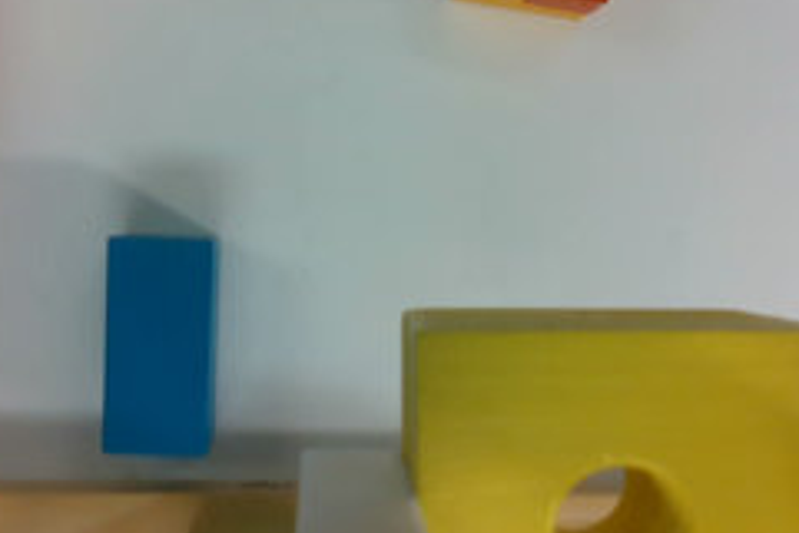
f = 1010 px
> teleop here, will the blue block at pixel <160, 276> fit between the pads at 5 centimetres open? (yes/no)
Yes.
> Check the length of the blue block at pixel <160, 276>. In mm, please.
59 millimetres.
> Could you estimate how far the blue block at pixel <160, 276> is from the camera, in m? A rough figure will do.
0.28 metres.
